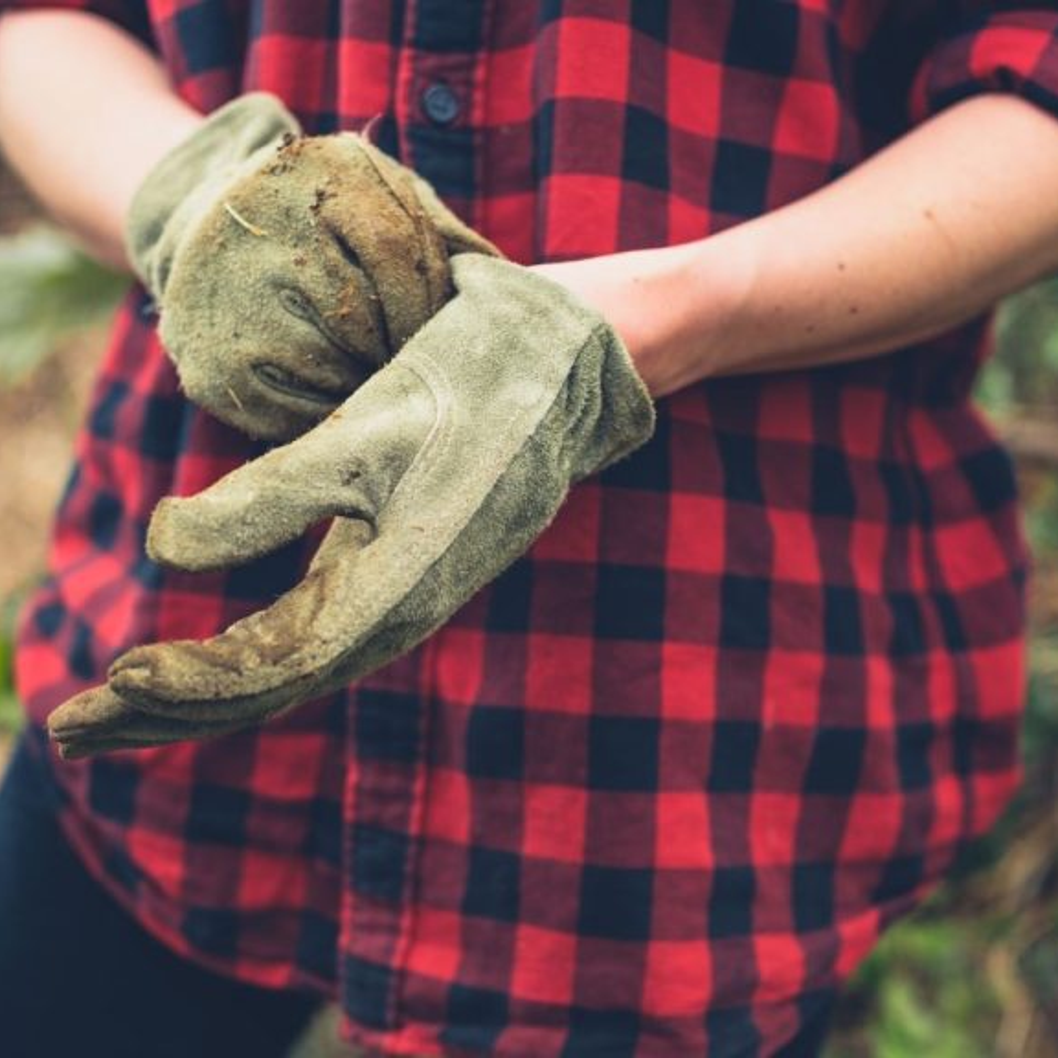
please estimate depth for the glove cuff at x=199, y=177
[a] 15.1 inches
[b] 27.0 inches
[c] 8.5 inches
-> [b]
